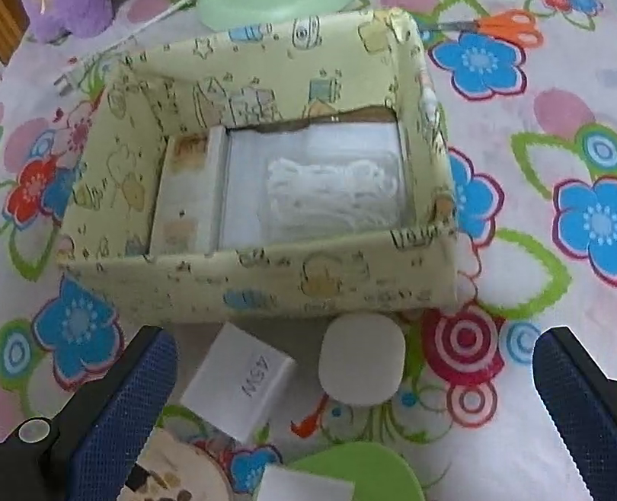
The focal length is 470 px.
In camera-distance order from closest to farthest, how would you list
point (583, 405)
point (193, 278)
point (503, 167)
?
point (583, 405), point (193, 278), point (503, 167)

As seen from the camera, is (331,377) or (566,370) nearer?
(566,370)

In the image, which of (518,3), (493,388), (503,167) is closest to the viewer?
(493,388)

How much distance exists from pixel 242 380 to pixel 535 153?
25.0cm

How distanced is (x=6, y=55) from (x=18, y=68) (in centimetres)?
11.7

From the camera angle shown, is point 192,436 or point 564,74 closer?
point 192,436

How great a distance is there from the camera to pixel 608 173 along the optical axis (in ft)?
0.946

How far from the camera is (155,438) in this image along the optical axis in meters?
0.257

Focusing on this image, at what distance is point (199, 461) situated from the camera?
247 mm

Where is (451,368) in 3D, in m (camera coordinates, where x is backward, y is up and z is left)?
(-0.256, -0.070, -0.081)

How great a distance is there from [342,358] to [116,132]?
0.189 meters

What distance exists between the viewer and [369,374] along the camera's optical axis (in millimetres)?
248

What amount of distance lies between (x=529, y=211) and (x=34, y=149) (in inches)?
16.98

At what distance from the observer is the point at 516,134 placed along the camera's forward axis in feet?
1.030

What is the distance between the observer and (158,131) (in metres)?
0.316

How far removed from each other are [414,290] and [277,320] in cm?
9.6

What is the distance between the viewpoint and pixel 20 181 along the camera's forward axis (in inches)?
14.83

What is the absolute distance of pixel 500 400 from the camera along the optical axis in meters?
0.243

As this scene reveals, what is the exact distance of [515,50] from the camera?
0.352 m

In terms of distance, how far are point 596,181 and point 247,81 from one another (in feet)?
0.836

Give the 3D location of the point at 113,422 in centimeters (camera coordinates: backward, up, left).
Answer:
(-8.3, -3.5, 3.9)

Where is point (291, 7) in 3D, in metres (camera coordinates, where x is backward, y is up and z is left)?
(-0.392, 0.223, 0.020)
